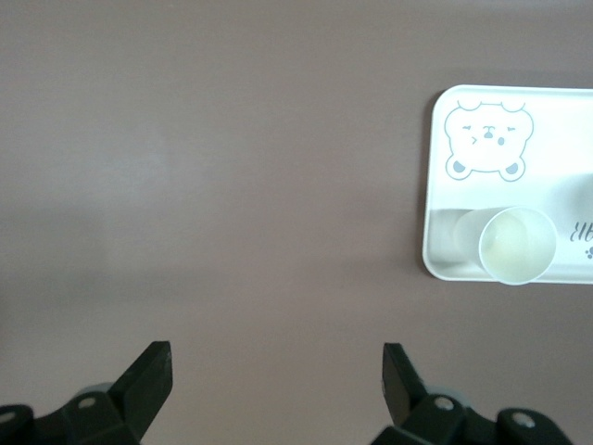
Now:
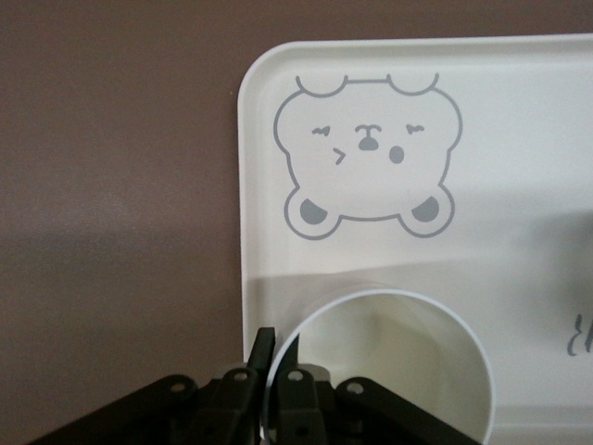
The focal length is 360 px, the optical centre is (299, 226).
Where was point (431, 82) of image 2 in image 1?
[521, 107]
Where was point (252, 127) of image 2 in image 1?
[435, 124]
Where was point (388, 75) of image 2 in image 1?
[501, 102]
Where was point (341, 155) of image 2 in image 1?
[475, 140]
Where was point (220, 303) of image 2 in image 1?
[410, 209]
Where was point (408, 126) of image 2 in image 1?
[508, 127]
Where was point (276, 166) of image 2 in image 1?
[443, 143]
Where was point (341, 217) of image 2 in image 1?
[472, 170]
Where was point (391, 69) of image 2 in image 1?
[503, 99]
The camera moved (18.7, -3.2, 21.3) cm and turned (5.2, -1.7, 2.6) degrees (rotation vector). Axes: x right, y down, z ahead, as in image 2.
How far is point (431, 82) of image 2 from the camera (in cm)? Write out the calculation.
Same point in image 1: (521, 107)
Lens distortion: small
With the camera's turn undone = (521, 107) rotated by (-5.2, 1.7, -2.6) degrees = (525, 130)
Parallax in x = 525 - 431 = 94 px
Pixels from centre = 525 - 299 = 226 px
Depth = (focal length · move right - pixels from centre · move ahead) / parallax = (360 · 18.7 - 226 · 21.3) / 94 = (6732 - 4813.8) / 94 = 1918.2 / 94 = 20.4 cm
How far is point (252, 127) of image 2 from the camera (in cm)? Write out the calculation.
Same point in image 1: (435, 124)
Lens distortion: small
With the camera's turn undone = (435, 124) rotated by (-5.2, 1.7, -2.6) degrees = (440, 151)
Parallax in x = 440 - 252 = 188 px
Pixels from centre = 440 - 299 = 141 px
Depth = (focal length · move right - pixels from centre · move ahead) / parallax = (360 · 18.7 - 141 · 21.3) / 188 = (6732 - 3003.3) / 188 = 3728.7 / 188 = 19.8 cm
